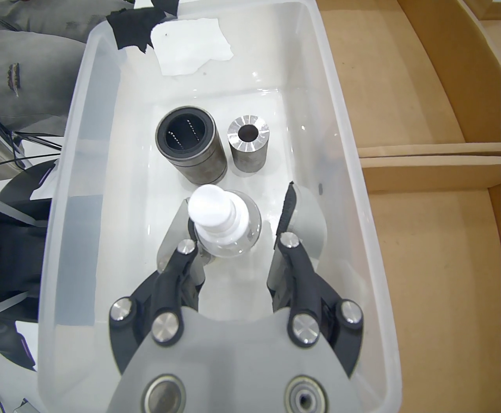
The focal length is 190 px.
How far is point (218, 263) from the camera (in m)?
0.195
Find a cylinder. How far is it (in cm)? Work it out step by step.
Location: (247, 132)
Edges: (229, 143), (267, 143)
Apparent size = 267 - 229 = 38 px
Actual size: about 3.4 cm
Distance = focal length * actual size / apparent size = 190 * 3.4 / 38 = 17.0 cm
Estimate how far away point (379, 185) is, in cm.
17.2
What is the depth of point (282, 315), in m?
0.062
